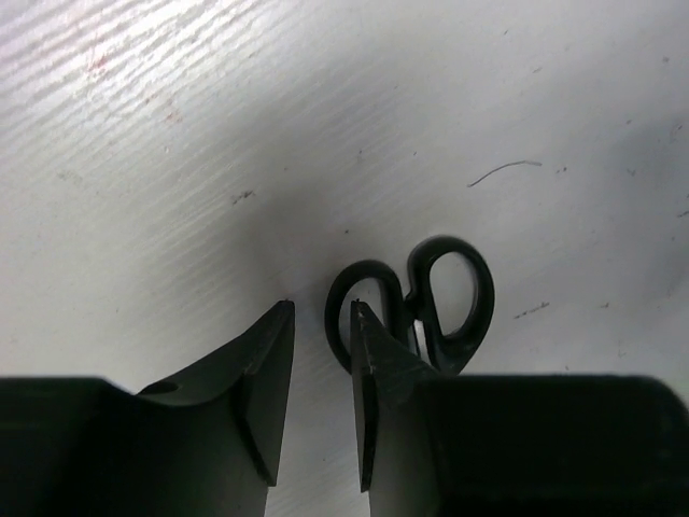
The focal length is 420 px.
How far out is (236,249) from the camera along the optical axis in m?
0.139

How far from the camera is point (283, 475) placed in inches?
7.10

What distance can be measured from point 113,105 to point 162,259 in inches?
1.85

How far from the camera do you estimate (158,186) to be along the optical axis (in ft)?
0.417

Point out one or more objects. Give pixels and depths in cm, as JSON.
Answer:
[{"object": "scissors", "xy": [409, 312], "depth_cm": 15.8}]

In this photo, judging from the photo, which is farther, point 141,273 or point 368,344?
point 141,273

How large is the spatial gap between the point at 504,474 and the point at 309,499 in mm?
185

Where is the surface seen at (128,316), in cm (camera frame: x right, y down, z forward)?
(-6.9, 1.8, 13.9)

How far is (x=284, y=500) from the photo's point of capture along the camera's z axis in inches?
7.32

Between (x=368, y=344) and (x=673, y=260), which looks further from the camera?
(x=673, y=260)

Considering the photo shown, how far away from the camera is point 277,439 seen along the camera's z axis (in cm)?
11.6

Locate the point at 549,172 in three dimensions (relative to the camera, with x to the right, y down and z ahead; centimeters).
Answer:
(7.8, -3.3, 15.4)

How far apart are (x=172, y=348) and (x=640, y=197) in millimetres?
188

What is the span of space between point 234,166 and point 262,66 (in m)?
0.030

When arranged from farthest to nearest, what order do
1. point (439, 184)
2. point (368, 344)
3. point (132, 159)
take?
point (439, 184) > point (132, 159) > point (368, 344)

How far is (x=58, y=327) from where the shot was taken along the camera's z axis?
0.445ft

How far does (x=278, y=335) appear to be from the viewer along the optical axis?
114 mm

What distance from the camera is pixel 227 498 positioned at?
75 millimetres
